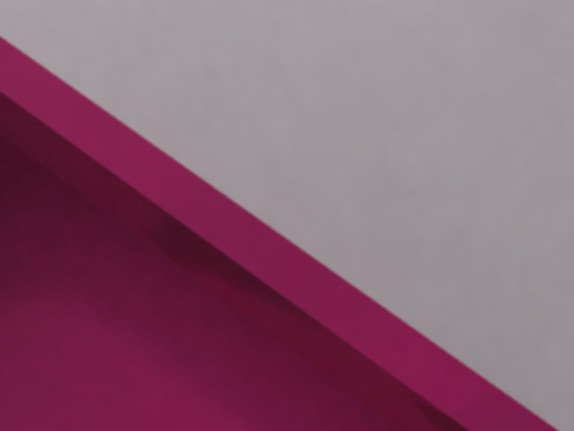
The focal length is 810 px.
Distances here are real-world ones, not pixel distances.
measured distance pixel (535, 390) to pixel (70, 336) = 91 millimeters
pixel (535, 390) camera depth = 171 millimeters
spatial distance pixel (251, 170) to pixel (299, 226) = 15 millimeters
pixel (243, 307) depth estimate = 156 millimeters
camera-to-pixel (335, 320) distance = 120 millimeters
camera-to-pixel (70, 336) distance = 159 millimeters
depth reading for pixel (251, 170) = 174 millimeters
